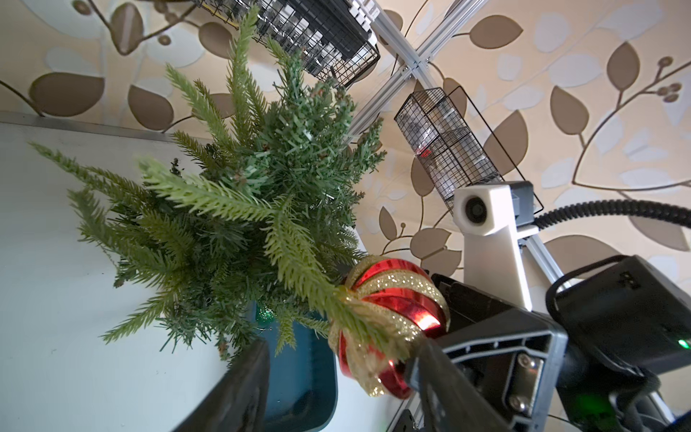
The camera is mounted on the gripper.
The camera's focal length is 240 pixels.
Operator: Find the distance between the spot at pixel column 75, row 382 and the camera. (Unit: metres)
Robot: It's roughly 0.276 metres from the lens.
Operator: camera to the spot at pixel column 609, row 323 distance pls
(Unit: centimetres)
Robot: The spot at pixel column 609, row 323 sits about 17.2 centimetres away.
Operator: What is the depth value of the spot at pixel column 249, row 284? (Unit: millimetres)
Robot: 190 millimetres.
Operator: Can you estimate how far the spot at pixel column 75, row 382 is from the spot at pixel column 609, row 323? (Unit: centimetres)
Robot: It comes to 52.2 centimetres.
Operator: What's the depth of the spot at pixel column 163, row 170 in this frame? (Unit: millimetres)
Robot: I'd estimate 111 millimetres.
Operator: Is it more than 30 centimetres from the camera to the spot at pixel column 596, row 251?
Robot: Yes
